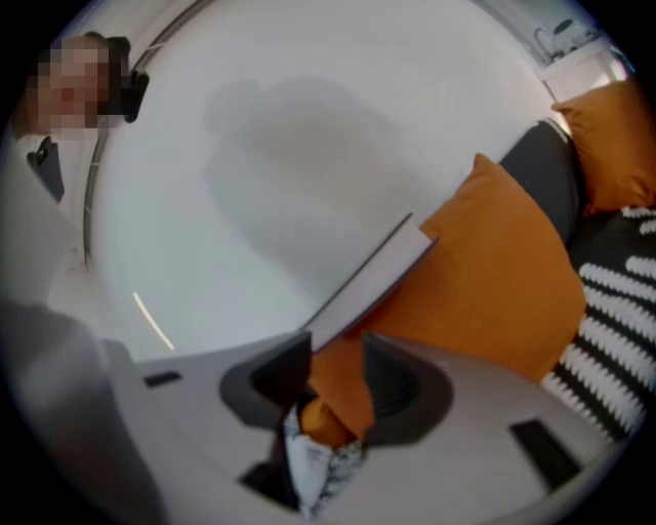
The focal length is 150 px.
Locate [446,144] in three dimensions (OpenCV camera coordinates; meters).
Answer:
(0.294, -0.297, 0.282)

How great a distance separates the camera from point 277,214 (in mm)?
367

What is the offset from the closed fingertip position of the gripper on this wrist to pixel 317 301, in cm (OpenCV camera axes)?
(-3.0, 6.1, 30.7)

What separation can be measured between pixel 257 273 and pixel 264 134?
37.5cm

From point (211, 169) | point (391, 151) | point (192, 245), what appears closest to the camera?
point (391, 151)

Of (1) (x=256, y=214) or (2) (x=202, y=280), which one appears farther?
(2) (x=202, y=280)

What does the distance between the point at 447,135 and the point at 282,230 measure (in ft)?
1.635

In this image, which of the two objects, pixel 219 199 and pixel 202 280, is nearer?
pixel 219 199

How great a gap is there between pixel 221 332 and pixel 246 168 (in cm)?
57.9

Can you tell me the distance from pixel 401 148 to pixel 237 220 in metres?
0.459

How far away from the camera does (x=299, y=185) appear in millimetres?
345

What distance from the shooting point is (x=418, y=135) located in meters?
0.287

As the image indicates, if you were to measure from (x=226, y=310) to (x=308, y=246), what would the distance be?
37.7cm

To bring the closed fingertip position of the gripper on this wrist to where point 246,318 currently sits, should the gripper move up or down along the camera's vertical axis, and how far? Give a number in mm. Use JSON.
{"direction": "down", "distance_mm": 138}

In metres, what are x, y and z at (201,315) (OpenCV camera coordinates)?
(-0.512, 0.217, 0.487)

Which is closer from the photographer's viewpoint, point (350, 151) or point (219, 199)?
point (350, 151)

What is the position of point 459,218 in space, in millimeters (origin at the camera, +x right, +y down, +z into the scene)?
(170, -55, 166)

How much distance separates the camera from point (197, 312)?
48.7cm

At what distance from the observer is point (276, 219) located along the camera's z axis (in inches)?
14.57

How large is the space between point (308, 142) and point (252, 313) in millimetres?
510

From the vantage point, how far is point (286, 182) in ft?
1.132

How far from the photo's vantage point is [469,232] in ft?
0.494

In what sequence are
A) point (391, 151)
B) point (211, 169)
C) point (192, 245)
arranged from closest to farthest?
point (391, 151)
point (211, 169)
point (192, 245)

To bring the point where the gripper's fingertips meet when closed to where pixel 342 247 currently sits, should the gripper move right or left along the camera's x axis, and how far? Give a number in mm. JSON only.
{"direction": "right", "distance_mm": 36}

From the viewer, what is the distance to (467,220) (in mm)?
156

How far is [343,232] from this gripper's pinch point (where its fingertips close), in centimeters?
28.6

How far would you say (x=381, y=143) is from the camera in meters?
0.303
